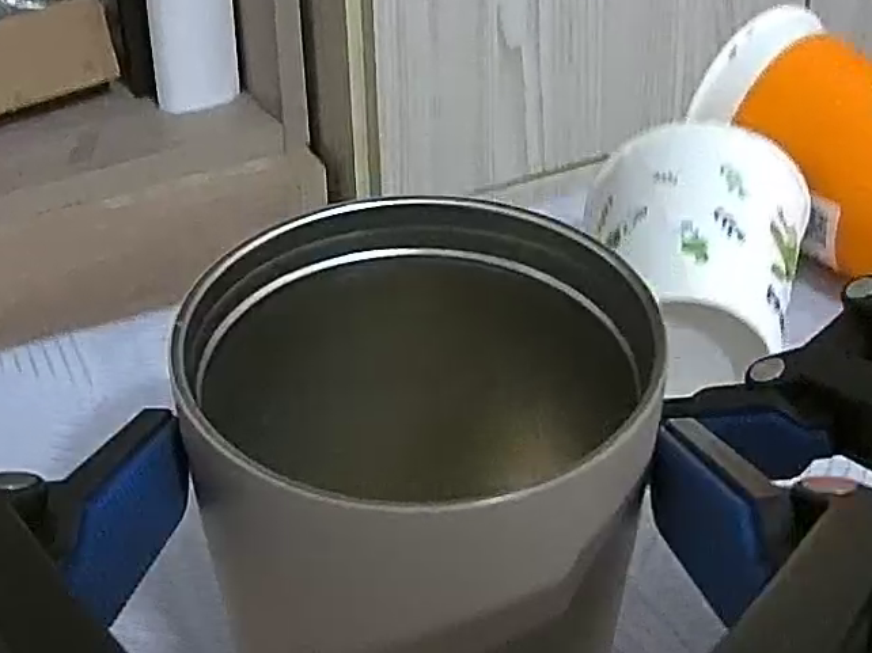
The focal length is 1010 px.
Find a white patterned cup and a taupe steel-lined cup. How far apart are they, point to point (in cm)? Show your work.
White patterned cup: at (704, 207), depth ≈ 28.1 cm
Taupe steel-lined cup: at (416, 397), depth ≈ 16.9 cm
Gap across the image ≈ 8.9 cm
Depth gap = 28.1 - 16.9 = 11.2 cm
Straight-line distance = sqrt(gap across the image^2 + depth gap^2) = sqrt(8.9^2 + 11.2^2) = 14.3 cm
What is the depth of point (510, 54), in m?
0.639
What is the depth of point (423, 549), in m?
0.115
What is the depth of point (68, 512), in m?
0.105
